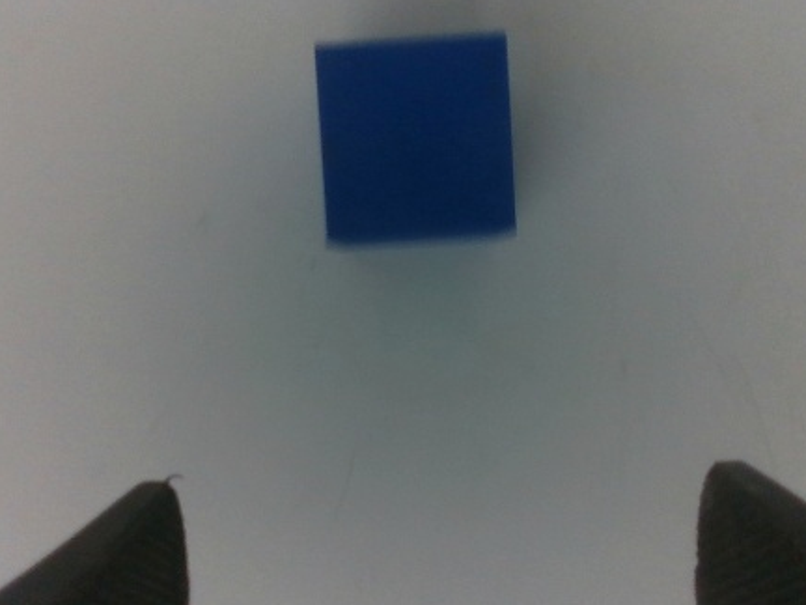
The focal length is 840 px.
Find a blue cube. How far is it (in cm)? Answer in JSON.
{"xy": [415, 135], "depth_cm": 21.6}
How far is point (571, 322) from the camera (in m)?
0.272
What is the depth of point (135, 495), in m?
0.107
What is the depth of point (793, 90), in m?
0.264
